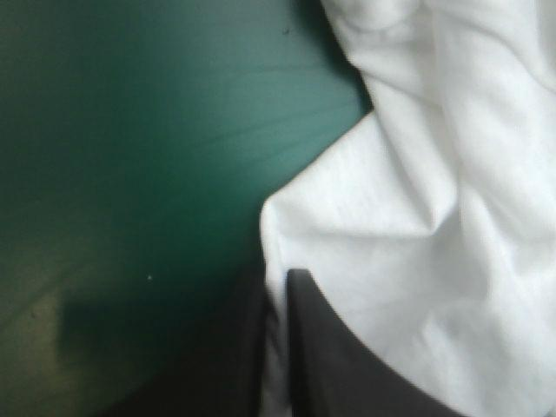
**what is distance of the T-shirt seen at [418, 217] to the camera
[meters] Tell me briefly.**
The estimated depth of the T-shirt seen at [418, 217] from the camera is 0.123 m.

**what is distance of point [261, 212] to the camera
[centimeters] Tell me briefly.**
Measured from the camera, point [261, 212] is 11.9 cm away.

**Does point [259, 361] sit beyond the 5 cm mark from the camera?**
yes

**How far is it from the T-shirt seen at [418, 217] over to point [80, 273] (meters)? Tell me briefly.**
The segment joining the T-shirt seen at [418, 217] and point [80, 273] has a length of 0.095 m.

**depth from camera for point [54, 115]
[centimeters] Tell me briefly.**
The range from the camera to point [54, 115] is 11.7 cm.

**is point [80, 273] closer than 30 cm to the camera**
yes

